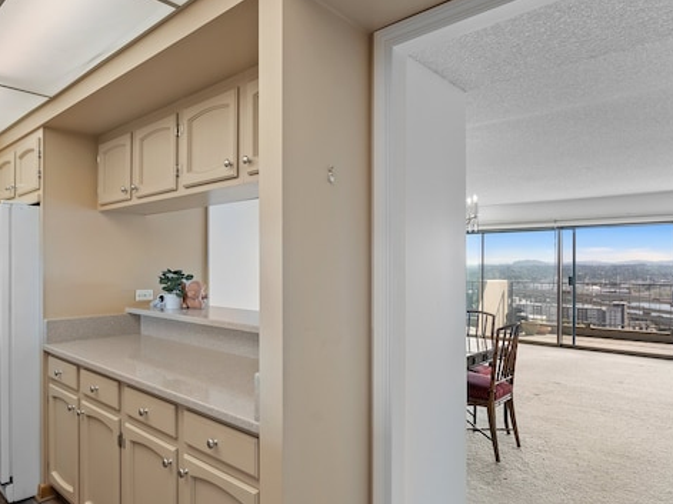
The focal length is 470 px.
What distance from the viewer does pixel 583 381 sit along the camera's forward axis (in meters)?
5.86

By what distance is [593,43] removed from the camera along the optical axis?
205 cm

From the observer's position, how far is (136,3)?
1616mm

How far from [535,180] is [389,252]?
4994 millimetres

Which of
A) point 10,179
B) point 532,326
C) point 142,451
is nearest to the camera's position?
point 142,451

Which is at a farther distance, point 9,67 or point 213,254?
point 213,254

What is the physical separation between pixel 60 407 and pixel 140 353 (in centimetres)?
57

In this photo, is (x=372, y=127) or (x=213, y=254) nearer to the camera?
(x=372, y=127)

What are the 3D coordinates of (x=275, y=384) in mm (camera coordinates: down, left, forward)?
(390, 182, 1365)

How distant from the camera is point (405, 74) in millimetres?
1821

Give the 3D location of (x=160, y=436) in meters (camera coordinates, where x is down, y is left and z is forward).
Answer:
(0.72, 0.69, 1.79)

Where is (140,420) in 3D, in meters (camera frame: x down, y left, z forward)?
(0.70, 0.81, 1.88)

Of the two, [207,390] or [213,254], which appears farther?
[213,254]

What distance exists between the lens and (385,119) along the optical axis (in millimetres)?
1685

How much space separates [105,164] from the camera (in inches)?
112

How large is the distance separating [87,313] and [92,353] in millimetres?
549

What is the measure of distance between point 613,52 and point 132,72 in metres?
2.06

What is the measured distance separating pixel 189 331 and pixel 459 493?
1.68 metres

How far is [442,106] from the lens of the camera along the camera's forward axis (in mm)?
2163

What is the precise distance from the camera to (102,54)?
1.98 m

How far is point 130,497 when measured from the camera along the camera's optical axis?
1.94 m

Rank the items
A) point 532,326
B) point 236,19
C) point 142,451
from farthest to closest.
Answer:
point 532,326, point 142,451, point 236,19

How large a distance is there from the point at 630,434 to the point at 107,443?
4.03 m
